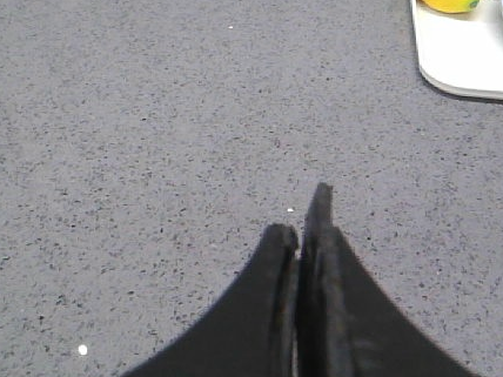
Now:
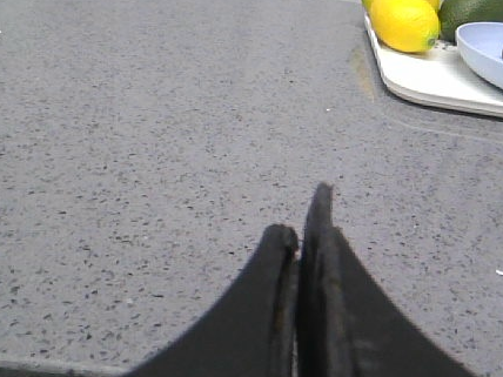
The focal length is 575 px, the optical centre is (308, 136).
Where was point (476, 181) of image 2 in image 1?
[502, 202]
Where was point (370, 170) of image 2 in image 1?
[399, 202]
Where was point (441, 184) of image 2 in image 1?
[467, 212]
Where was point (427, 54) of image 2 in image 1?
[469, 13]
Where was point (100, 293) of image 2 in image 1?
hidden
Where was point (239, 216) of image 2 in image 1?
hidden
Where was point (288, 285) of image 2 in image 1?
on the gripper
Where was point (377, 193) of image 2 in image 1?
[404, 232]
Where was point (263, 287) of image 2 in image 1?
on the gripper
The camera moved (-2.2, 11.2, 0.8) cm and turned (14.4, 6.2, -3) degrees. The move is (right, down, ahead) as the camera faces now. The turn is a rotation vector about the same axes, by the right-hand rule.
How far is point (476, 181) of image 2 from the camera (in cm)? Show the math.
Match in image 1: (502, 202)
Lens distortion: small
With the camera's turn undone = (502, 202) rotated by (-14.4, -6.2, 3) degrees = (437, 361)
Disparity in y = 361 - 181 = 180 px
Pixels from centre = 361 - 136 = 225 px
Depth = (focal length * move down - pixels from centre * move ahead) / disparity = (575 * 11.2 - 225 * 0.8) / 180 = (6440 - 180) / 180 = 6260 / 180 = 34.8 cm
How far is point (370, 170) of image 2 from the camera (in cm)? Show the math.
Match in image 1: (399, 202)
Lens distortion: small
With the camera's turn undone = (399, 202) rotated by (-14.4, -6.2, 3) degrees = (332, 358)
Disparity in y = 358 - 170 = 188 px
Pixels from centre = 358 - 136 = 222 px
Depth = (focal length * move down - pixels from centre * move ahead) / disparity = (575 * 11.2 - 222 * 0.8) / 188 = (6440 - 177.6) / 188 = 6262.4 / 188 = 33.3 cm
